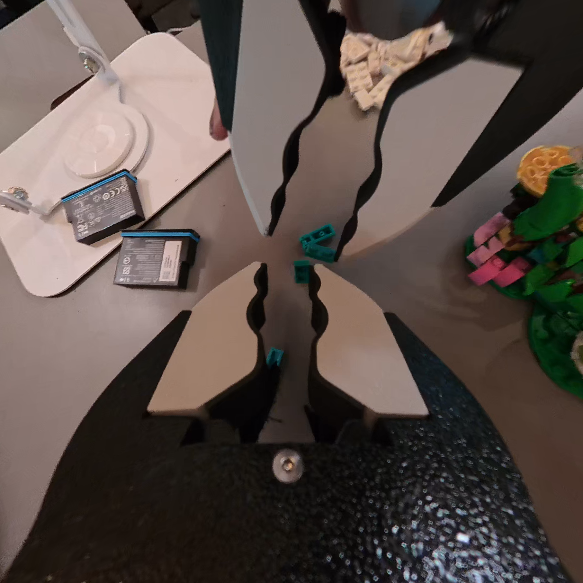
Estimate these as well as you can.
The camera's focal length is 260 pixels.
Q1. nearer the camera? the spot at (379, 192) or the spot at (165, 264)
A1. the spot at (379, 192)

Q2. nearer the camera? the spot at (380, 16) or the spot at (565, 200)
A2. the spot at (380, 16)

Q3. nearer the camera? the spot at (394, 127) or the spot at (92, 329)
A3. the spot at (394, 127)

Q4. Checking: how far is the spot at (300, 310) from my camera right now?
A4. about 164 mm

